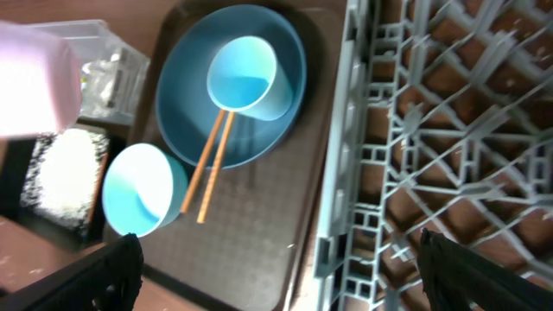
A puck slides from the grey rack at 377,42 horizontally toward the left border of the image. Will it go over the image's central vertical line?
yes

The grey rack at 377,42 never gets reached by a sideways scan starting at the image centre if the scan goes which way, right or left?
left

